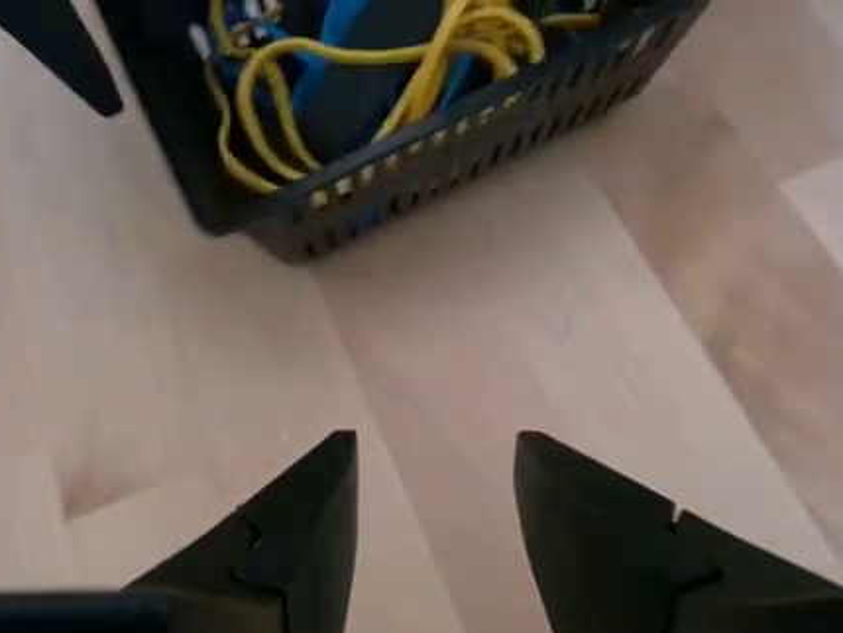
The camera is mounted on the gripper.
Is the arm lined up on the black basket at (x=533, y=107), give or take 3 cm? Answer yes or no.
No
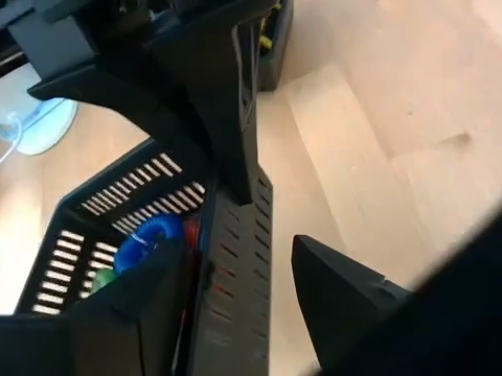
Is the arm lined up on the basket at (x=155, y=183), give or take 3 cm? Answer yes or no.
No
